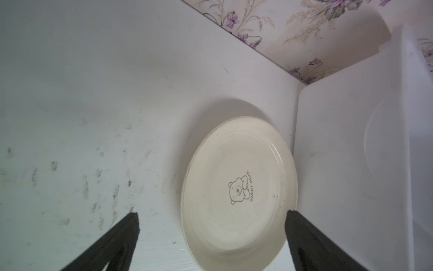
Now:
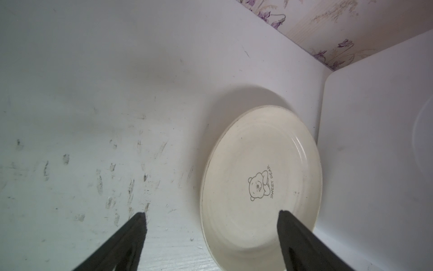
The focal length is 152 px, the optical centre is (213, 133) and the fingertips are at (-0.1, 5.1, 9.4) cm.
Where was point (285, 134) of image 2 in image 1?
[263, 142]
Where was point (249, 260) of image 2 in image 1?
[230, 262]
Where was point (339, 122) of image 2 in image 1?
[311, 131]
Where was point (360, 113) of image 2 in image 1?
[327, 122]
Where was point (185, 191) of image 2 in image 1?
[168, 195]
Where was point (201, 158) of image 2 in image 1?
[183, 165]
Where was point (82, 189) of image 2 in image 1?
[68, 194]
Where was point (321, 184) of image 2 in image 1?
[296, 188]
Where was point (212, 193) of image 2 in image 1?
[193, 197]
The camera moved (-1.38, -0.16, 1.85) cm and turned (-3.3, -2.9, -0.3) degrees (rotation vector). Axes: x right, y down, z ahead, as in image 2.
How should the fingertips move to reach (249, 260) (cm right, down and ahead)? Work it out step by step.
Same point in image 1: (230, 262)
Lens distortion: small
With the camera's turn undone = (230, 262) rotated by (3.3, 2.9, 0.3) degrees = (236, 249)
Parallax in x = 236 - 249 = -13 px
Pixels from centre = 236 - 213 = 23 px
Depth = (focal length × move right - pixels from centre × move ahead) / parallax = (152 × (-1.38) - 23 × 1.85) / (-13) = (-209.76 - 42.55) / (-13) = -252.31 / (-13) = 19.4 cm
Right of the camera ≈ 4.6 cm
Down from the camera ≈ 15.2 cm
From the fingertips = (right, down, depth) - fingertips = (4.6, 15.2, 19.4) - (-0.1, 5.1, 9.4) = (4.7, 10.1, 10.0) cm
If I closed now, would that point be between the fingertips? no
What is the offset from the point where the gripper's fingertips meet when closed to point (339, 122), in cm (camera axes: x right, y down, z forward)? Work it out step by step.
Same point in image 1: (311, 131)
Lens distortion: small, but non-square pixels can throw off triangulation
Estimated depth ≈ 23.5 cm
Right of the camera ≈ 19.6 cm
Down from the camera ≈ -1.6 cm
From the fingertips = (right, down, depth) - fingertips = (19.6, -1.6, 23.5) - (-0.1, 5.1, 9.4) = (19.7, -6.7, 14.1) cm
If I closed now, would that point be between the fingertips? no
